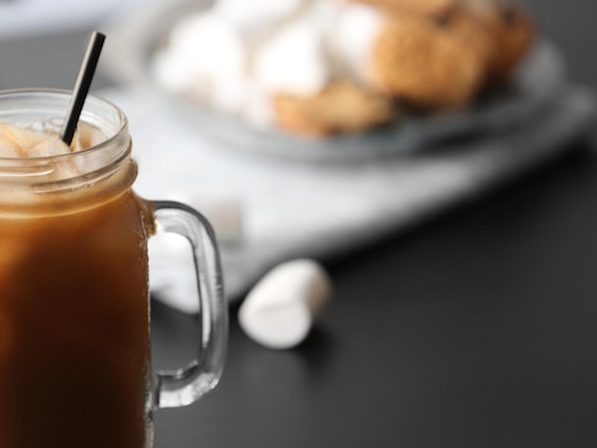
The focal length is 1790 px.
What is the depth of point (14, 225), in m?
0.576
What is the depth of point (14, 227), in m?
0.576
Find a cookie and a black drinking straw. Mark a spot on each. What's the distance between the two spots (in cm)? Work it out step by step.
Cookie: at (332, 110), depth ≈ 84.6 cm
Black drinking straw: at (82, 86), depth ≈ 58.6 cm
Offset across the image ≈ 10.1 cm
Depth offset = 84.6 - 58.6 = 26.0 cm
Straight-line distance = √(offset across the image² + depth offset²) = √(10.1² + 26.0²) = 27.9 cm
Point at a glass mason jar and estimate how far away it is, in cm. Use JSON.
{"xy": [48, 310], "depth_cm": 58.1}
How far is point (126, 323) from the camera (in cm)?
59.8
